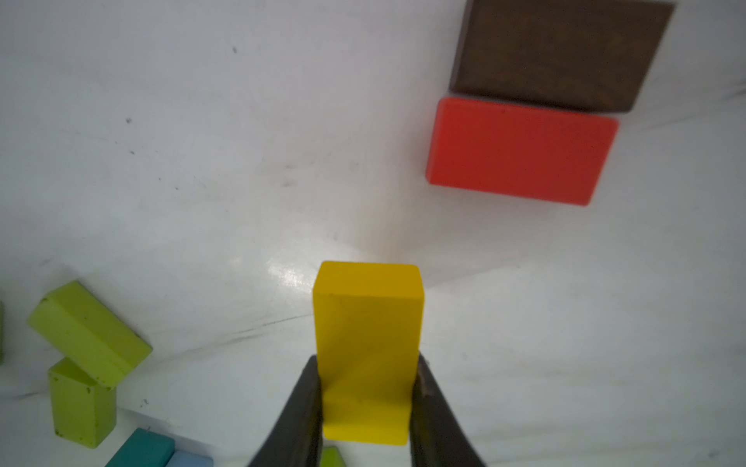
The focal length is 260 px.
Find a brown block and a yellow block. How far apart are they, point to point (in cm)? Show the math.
Brown block: pixel (565, 54), depth ≈ 8.4 cm
Yellow block: pixel (369, 299), depth ≈ 6.9 cm
Gap across the image ≈ 9.4 cm
Depth gap = 8.4 - 6.9 = 1.5 cm
Distance = √(gap across the image² + depth gap²) = √(9.4² + 1.5²) = 9.5 cm
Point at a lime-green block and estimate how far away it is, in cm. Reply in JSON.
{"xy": [71, 318], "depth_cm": 14.6}
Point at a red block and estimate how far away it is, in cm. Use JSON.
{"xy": [506, 150], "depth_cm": 9.4}
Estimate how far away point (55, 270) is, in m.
0.156
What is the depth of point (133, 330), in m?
0.164
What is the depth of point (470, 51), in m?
0.087
